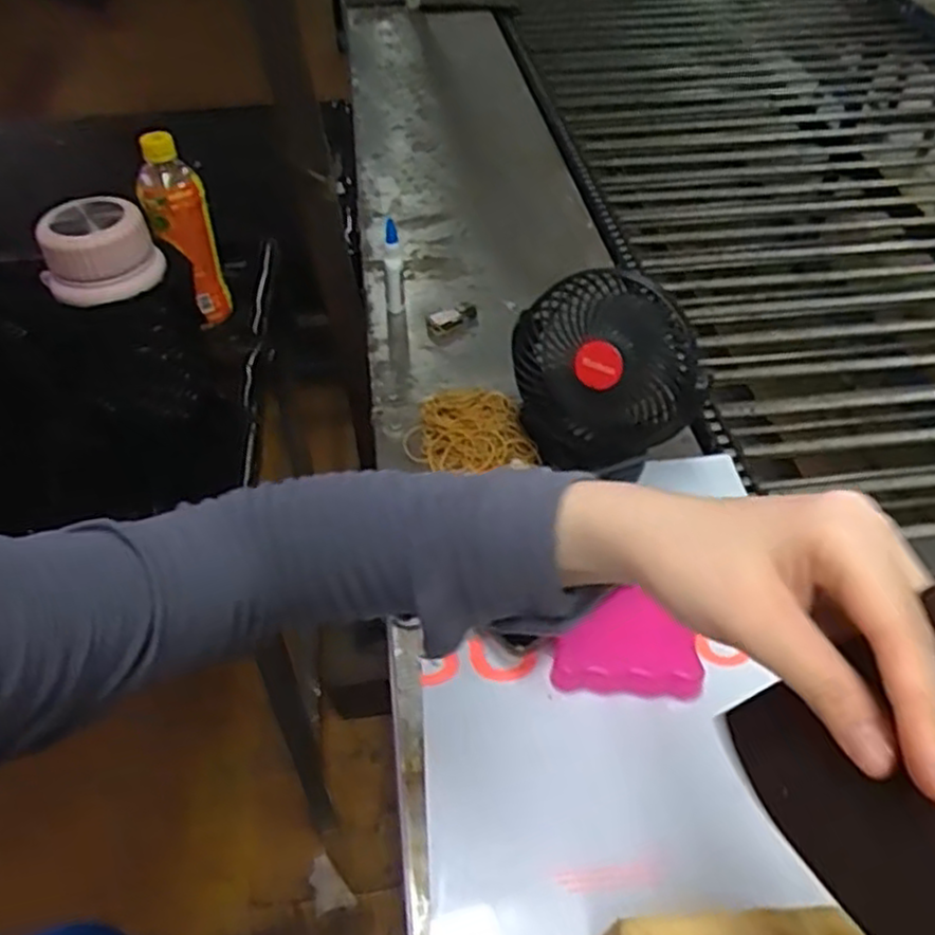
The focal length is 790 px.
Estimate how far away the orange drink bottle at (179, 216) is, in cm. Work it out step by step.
Edge pixels: (143, 133), (228, 318)
True size ≈ 21.7 cm
Apparent size = sqrt((228 - 143)^2 + (318 - 133)^2) = 204 px
Distance = focal length * true size / apparent size = 790 * 21.7 / 204 = 84.0 cm
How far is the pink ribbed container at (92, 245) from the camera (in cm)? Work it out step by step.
Edge pixels: (42, 256), (165, 256)
True size ≈ 10.6 cm
Apparent size = 165 - 42 = 123 px
Distance = focal length * true size / apparent size = 790 * 10.6 / 123 = 68.1 cm
